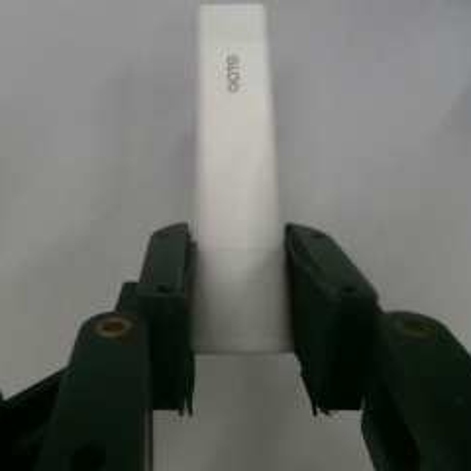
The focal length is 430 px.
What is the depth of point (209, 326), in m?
0.083
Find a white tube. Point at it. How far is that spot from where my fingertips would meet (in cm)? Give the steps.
Where the fingertips would meet: pixel (229, 264), depth ≈ 11.4 cm
White tube: pixel (240, 303), depth ≈ 8.2 cm
Forward = object depth - fingertip depth = 8.2 - 11.4 = -3.2 cm
Right of the fingertips ≈ 0.0 cm
Down from the fingertips ≈ 0.6 cm
Total distance = √(forward² + right² + down²) = √((-3.2)² + 0.0² + 0.6²) = 3.3 cm
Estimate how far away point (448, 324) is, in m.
0.138
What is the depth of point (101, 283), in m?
0.136
